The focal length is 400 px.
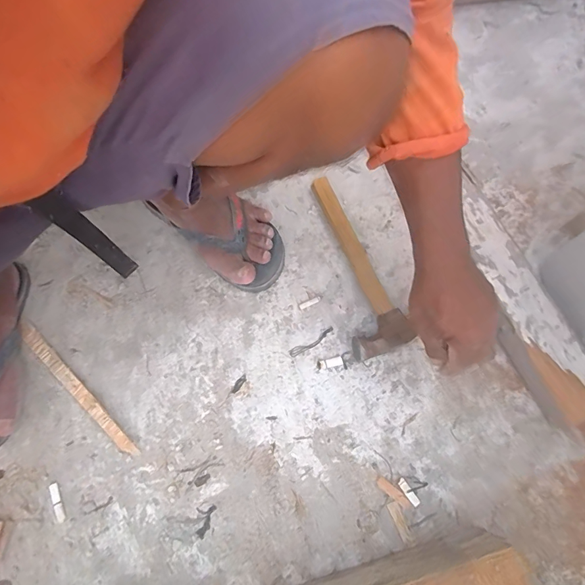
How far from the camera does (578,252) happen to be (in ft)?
1.598

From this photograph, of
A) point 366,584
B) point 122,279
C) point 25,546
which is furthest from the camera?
point 122,279

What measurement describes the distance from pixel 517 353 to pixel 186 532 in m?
0.435

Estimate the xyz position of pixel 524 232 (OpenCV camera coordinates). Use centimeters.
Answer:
(32.8, -8.5, 57.2)

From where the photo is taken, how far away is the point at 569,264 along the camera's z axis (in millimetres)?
500

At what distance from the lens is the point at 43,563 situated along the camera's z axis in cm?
42.4

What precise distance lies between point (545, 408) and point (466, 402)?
0.095 m

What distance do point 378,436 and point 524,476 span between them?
0.172 meters

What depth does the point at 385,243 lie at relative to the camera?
57.1cm

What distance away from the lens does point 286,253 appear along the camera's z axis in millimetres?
558

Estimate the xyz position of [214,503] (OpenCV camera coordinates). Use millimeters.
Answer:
(-88, 236, 450)

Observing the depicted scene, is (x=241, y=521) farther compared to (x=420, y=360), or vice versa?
(x=420, y=360)

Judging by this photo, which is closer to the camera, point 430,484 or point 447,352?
point 447,352

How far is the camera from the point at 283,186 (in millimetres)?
595

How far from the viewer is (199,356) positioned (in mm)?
505

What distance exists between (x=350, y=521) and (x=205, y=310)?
302mm

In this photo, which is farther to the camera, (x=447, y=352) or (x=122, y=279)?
(x=122, y=279)

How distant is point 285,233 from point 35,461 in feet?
1.360

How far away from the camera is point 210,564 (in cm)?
43.0

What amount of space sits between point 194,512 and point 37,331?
0.297 metres

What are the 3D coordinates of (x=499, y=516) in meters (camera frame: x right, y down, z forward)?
(0.231, 0.251, 0.452)

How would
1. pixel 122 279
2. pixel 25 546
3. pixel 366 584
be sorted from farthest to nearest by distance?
pixel 122 279
pixel 25 546
pixel 366 584

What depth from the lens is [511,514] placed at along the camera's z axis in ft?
1.489
